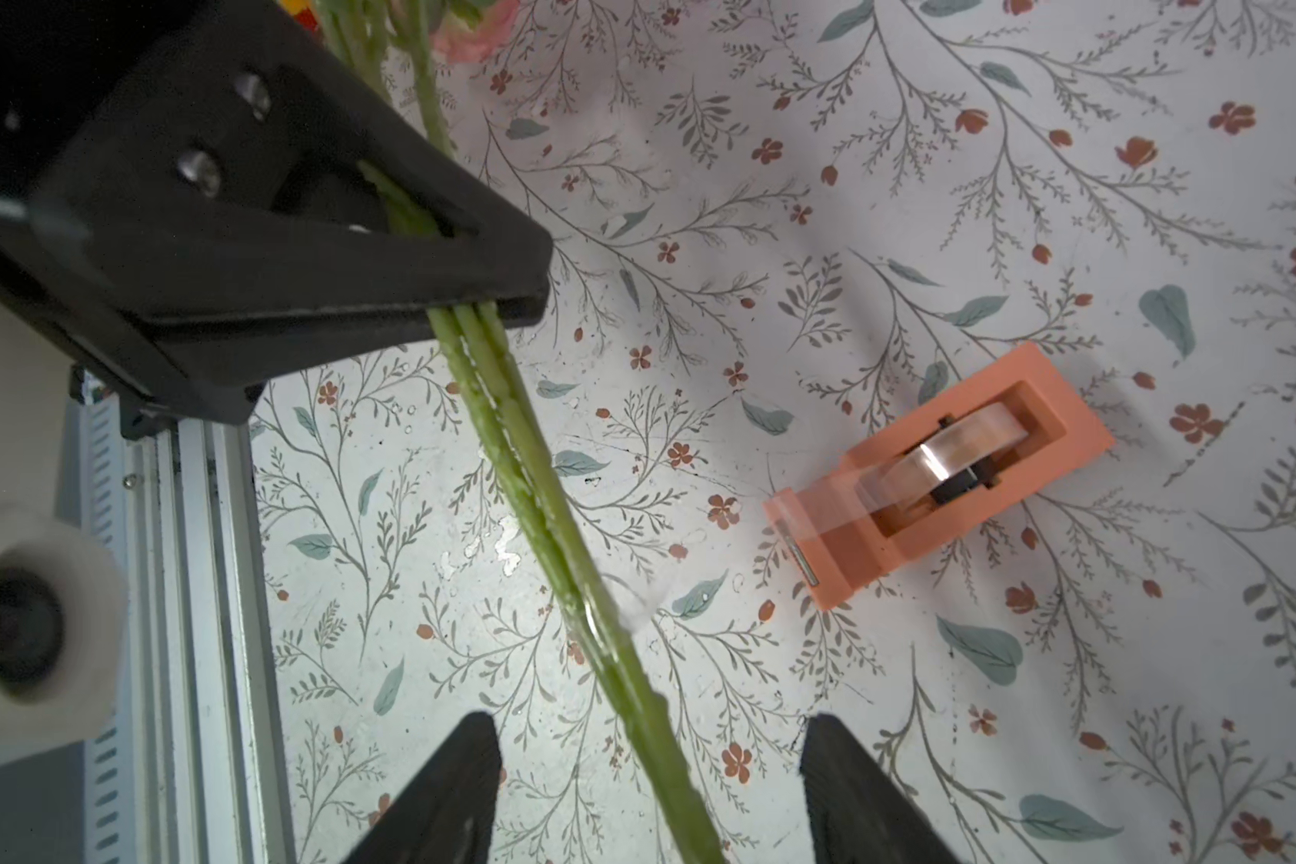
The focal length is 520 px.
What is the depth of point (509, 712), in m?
0.27
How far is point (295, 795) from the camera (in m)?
0.28
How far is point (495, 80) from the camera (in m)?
0.38
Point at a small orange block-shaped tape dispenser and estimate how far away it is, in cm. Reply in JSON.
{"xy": [1007, 431], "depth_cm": 17.2}
